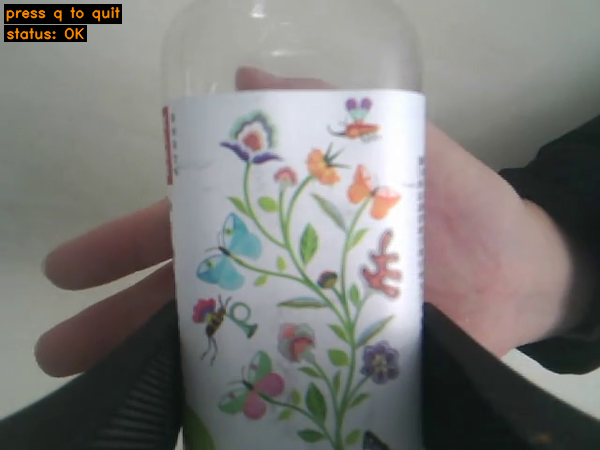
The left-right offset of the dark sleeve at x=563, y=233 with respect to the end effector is 9.9 cm right.
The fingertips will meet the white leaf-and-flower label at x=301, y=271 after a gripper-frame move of 0.1 cm left, 3.0 cm up and 2.0 cm back.
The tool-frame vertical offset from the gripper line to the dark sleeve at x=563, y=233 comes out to 0.2 cm up.
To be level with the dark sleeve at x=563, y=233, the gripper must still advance 6.0 cm.
